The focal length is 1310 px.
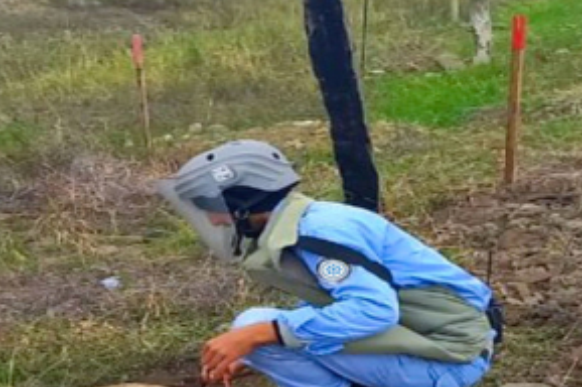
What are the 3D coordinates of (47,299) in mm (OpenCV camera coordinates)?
(-1075, 467, 5772)

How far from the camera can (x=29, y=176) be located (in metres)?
8.27

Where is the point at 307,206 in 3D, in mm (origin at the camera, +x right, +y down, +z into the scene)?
(47, 39, 3848)

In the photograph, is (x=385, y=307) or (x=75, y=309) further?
(x=75, y=309)

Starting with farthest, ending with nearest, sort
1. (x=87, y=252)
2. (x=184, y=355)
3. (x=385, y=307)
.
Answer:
(x=87, y=252) → (x=184, y=355) → (x=385, y=307)

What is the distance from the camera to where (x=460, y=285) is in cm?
409

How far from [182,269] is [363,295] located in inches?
104

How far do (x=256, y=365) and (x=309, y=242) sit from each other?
55 cm

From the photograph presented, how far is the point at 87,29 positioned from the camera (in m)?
16.9

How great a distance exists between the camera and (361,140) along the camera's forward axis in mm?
5865

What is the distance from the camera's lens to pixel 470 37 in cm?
1416

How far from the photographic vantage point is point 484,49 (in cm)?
1204

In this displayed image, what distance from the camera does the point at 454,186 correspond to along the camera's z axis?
769 cm

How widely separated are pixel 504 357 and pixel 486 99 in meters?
5.86

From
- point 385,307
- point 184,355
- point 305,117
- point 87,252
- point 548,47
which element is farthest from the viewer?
point 548,47

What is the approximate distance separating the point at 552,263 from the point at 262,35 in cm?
872

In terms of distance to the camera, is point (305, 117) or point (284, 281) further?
point (305, 117)

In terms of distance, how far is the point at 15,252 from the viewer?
6665 mm

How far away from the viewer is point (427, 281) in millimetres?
4051

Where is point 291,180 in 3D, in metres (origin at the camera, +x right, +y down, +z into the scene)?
(0.00, -0.04, 3.82)

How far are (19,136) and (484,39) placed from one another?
458 centimetres

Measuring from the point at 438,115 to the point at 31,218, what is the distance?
3888 millimetres

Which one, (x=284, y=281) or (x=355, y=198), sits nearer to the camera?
(x=284, y=281)
